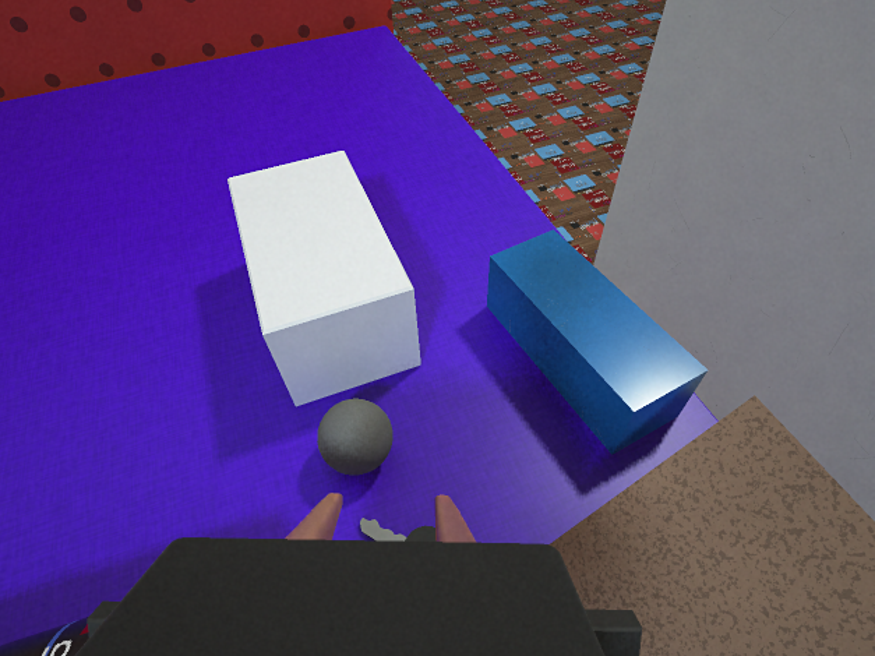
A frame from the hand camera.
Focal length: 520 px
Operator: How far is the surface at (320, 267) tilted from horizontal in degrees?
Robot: Around 0 degrees.
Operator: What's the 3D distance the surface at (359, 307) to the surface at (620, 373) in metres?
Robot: Around 0.109 meters.
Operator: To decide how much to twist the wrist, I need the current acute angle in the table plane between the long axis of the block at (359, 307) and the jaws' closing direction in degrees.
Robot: Around 69 degrees.
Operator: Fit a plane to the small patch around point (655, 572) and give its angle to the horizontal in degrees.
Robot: Around 49 degrees.
